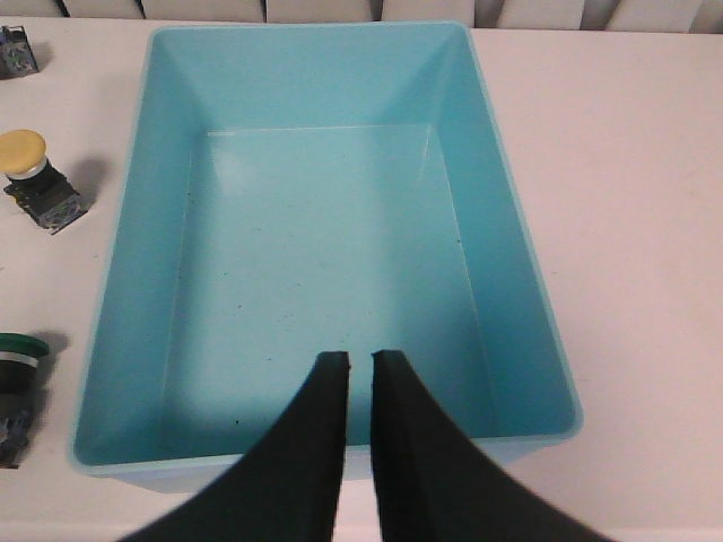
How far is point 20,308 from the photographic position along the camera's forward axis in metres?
0.396

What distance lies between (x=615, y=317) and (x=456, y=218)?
0.137 m

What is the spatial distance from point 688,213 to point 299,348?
1.121ft

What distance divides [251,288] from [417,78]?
21.9cm

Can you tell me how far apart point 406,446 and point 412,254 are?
346 mm

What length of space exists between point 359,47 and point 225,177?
0.150 m

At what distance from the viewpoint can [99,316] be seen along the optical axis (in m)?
0.283

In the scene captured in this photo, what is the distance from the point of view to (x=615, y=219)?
461mm

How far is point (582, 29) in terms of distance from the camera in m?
0.608

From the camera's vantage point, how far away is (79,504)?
330 millimetres

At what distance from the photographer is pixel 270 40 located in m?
0.421

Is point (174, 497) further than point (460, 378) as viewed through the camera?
No

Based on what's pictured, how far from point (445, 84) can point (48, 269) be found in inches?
13.37

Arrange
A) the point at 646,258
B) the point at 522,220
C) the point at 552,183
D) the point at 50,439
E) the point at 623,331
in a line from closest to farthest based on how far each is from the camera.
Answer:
the point at 522,220
the point at 50,439
the point at 623,331
the point at 646,258
the point at 552,183

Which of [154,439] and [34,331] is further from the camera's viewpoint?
[34,331]

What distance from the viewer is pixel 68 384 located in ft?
1.206

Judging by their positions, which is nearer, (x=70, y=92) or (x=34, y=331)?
(x=34, y=331)

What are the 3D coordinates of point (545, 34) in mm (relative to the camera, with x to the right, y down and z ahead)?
(195, -233, 583)

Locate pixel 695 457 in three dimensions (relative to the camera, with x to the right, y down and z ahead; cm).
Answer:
(21.7, 12.8, 36.0)

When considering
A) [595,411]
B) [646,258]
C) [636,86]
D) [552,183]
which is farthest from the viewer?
[636,86]

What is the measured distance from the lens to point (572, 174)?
0.485 metres

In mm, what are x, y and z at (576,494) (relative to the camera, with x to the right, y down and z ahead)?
(135, 145, 346)

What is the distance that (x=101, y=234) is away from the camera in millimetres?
433
